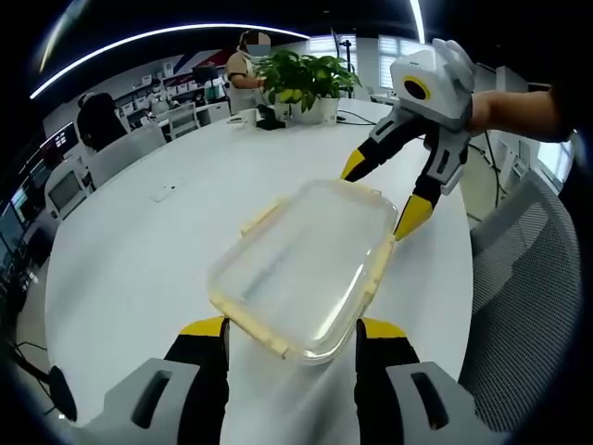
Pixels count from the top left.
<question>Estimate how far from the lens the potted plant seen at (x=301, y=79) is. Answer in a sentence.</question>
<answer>From the lens, the potted plant seen at (x=301, y=79) is about 54.9 centimeters away.</answer>
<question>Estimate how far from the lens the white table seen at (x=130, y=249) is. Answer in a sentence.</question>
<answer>From the lens, the white table seen at (x=130, y=249) is about 25.4 centimeters away.</answer>
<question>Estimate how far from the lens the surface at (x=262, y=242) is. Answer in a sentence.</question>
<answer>From the lens, the surface at (x=262, y=242) is about 17.3 centimeters away.</answer>
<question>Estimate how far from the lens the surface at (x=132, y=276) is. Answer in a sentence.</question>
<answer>From the lens, the surface at (x=132, y=276) is about 21.3 centimeters away.</answer>
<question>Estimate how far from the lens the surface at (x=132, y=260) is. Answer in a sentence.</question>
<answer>From the lens, the surface at (x=132, y=260) is about 23.6 centimeters away.</answer>
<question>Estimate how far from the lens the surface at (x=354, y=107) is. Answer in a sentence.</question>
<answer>From the lens, the surface at (x=354, y=107) is about 106.6 centimeters away.</answer>
